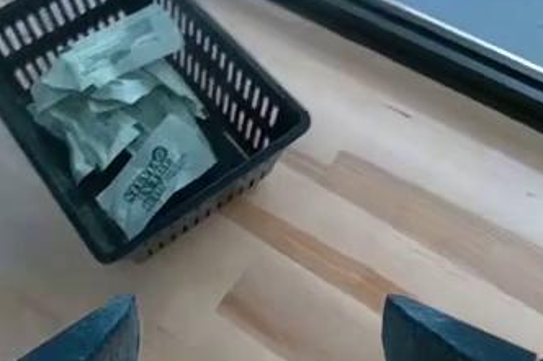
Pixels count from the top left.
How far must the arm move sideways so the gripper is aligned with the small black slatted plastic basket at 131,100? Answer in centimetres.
left 5.6 centimetres
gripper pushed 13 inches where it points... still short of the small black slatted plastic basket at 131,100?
no
